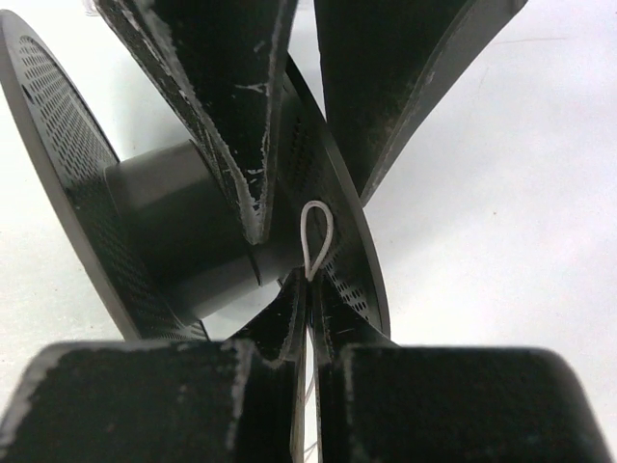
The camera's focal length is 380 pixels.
**Question:** From where the camera stands, is point (220, 116) or point (457, 205) closer?
**Answer:** point (220, 116)

**Question:** From where the camera stands, is point (455, 119) or point (302, 188) closer?
**Answer:** point (302, 188)

**Question:** From where the camera stands, is point (320, 278) or point (598, 258) closer?
**Answer:** point (320, 278)

**Question:** Range to point (460, 221)?
**Answer:** roughly 35.3 centimeters

**Question:** how far is point (220, 116) from point (460, 221) in real life
**Answer:** roughly 32.0 centimeters

